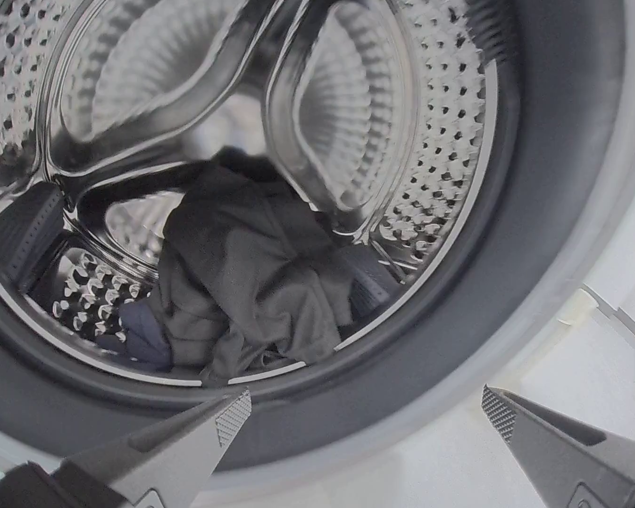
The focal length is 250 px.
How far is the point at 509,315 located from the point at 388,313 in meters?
0.096

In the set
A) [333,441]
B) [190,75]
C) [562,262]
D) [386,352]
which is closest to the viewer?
[562,262]

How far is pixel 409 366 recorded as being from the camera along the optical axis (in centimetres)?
15.6

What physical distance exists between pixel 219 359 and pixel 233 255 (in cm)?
7.8

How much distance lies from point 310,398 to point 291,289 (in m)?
0.085

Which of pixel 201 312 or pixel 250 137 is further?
pixel 250 137

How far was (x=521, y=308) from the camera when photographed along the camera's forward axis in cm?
10.3

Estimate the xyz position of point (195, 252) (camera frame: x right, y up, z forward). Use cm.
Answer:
(-9.2, 0.2, 17.8)

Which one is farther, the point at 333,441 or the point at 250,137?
the point at 250,137

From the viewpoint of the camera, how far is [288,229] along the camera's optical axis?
214mm

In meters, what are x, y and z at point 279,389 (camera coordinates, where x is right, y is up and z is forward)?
(-0.032, -0.103, 0.174)

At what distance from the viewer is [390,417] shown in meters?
0.142

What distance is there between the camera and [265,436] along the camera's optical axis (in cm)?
15.0

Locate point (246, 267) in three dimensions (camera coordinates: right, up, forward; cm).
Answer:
(-5.4, -1.0, 18.5)

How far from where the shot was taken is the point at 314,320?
184mm

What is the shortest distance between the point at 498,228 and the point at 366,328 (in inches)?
4.95

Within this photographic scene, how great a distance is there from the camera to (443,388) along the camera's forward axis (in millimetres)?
133

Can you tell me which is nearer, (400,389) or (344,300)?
(400,389)

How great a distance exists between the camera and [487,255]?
12.2 centimetres

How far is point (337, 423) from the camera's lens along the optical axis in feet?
0.499

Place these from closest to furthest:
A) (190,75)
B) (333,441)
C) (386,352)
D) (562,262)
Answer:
(562,262) < (333,441) < (386,352) < (190,75)

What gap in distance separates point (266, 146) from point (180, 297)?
192 mm

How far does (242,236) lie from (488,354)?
0.636 ft
